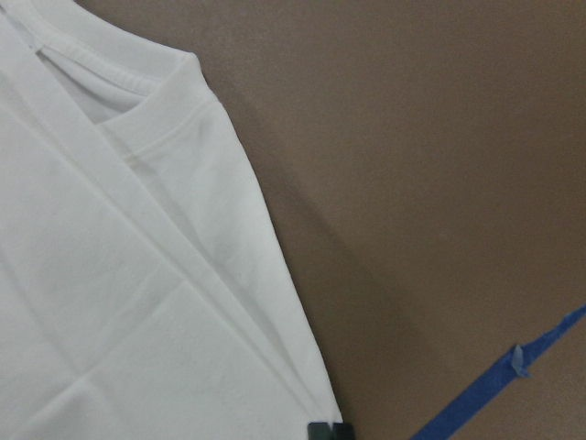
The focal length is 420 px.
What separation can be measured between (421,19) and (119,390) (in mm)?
226

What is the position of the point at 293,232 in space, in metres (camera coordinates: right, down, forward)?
(0.000, 0.006, 0.198)

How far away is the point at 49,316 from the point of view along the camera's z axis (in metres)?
0.199

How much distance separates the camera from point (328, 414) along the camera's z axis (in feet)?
0.532

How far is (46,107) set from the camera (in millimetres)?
210

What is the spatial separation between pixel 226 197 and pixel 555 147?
15.5cm

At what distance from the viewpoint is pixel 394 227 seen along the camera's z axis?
195 mm

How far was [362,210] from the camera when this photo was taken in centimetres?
19.8

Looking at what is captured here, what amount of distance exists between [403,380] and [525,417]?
53mm

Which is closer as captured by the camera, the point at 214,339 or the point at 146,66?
the point at 214,339

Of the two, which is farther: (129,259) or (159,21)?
(159,21)

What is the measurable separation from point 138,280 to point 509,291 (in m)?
0.167

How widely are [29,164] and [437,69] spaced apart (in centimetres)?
20.4

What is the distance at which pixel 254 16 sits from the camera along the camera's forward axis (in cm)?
21.5

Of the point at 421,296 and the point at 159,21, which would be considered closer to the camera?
the point at 421,296

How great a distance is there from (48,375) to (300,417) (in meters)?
0.118

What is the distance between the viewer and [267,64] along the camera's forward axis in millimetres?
211

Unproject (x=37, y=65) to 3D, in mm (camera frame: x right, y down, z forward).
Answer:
(-129, -77, 213)

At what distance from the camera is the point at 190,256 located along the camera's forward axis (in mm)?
193

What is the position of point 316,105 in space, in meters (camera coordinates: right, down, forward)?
(0.011, -0.055, 0.206)

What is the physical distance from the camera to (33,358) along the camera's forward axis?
0.196m
